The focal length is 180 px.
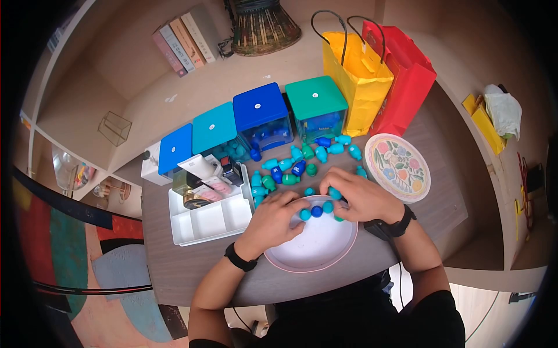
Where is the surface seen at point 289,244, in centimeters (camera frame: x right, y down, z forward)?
(0.5, 15.4, 39.1)

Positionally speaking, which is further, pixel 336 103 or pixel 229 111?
pixel 229 111

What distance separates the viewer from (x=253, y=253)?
0.32 meters

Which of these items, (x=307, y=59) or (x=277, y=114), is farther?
(x=307, y=59)

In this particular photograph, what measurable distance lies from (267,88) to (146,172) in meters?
0.44

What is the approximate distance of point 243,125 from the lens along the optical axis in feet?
1.25

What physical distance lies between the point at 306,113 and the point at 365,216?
0.24m

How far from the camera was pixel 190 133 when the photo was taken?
405mm

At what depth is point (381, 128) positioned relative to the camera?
16.16 inches

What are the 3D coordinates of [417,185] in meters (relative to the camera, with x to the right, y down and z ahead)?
(0.322, 0.020, 0.358)

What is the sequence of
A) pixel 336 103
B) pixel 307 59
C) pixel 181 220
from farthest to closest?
pixel 307 59, pixel 181 220, pixel 336 103

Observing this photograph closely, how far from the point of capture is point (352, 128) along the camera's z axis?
0.42m

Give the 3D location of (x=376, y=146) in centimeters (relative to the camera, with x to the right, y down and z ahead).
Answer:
(22.4, -7.9, 40.6)

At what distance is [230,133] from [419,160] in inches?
18.71

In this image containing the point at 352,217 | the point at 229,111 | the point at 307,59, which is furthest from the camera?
the point at 307,59

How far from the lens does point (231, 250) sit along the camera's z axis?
32.3 cm

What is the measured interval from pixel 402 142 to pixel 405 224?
0.24 m

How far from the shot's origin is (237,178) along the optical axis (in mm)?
413

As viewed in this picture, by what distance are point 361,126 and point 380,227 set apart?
0.25 m

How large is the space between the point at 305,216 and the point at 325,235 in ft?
0.21

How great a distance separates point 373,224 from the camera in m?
0.32

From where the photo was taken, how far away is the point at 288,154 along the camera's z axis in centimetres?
45.7

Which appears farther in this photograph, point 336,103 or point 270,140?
point 270,140
